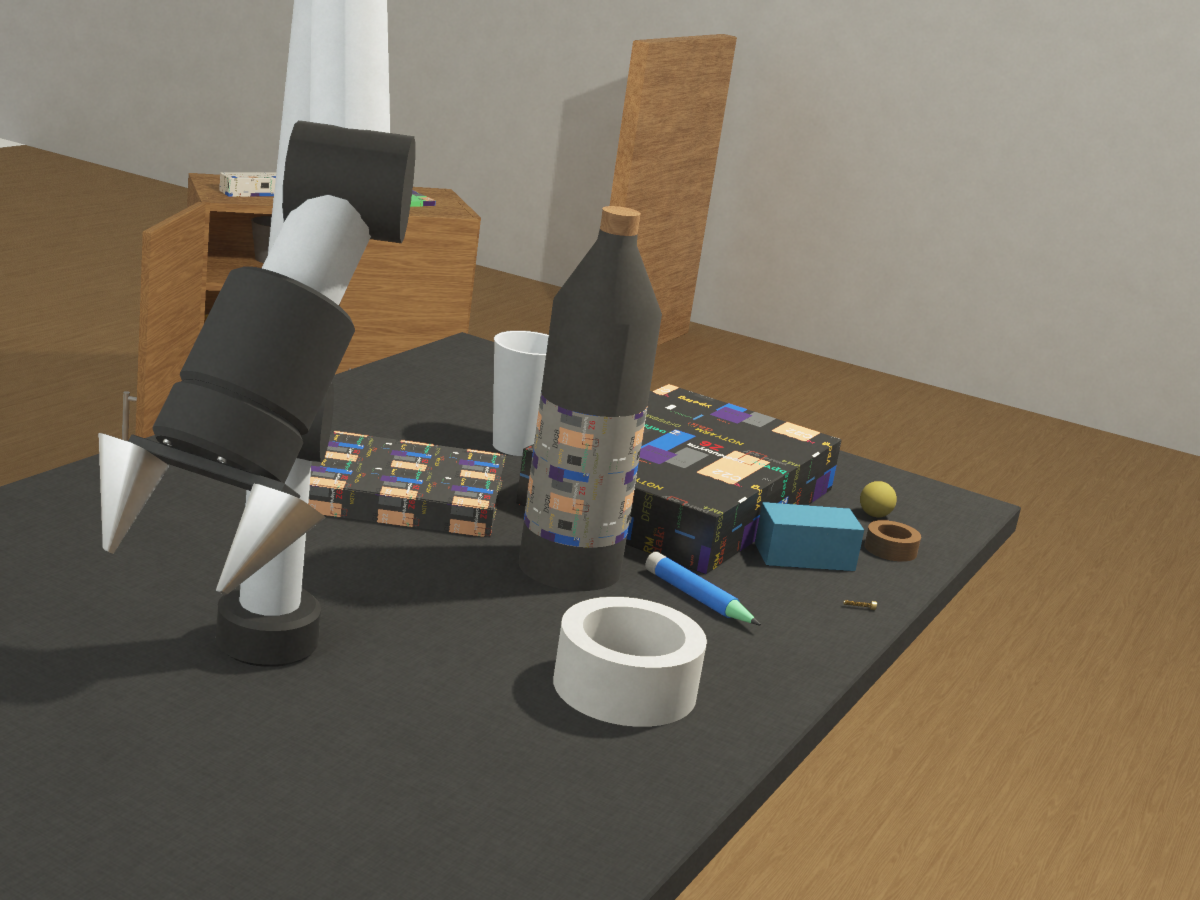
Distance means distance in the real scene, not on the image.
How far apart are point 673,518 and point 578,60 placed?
13.327ft

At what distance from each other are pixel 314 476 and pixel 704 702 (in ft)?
1.40

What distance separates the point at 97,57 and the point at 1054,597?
4.26m

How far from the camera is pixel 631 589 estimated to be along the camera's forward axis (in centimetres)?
133.1

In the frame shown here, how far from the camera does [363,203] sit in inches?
31.90

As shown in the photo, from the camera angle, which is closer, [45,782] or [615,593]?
[45,782]

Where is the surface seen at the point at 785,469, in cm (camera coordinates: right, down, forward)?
(17.4, 1.8, 148.7)

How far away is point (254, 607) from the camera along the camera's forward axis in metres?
1.13

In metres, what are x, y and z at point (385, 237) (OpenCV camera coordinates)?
(-0.112, -0.111, 0.829)

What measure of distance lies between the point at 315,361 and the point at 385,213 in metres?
0.09

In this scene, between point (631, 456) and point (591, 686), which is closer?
point (591, 686)

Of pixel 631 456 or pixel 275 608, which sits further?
pixel 631 456

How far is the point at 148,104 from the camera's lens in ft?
19.74

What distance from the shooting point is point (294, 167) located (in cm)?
80.5

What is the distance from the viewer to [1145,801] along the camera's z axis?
2818 millimetres

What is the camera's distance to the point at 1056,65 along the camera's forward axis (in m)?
4.58

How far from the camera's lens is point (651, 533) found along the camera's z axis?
139.6 cm
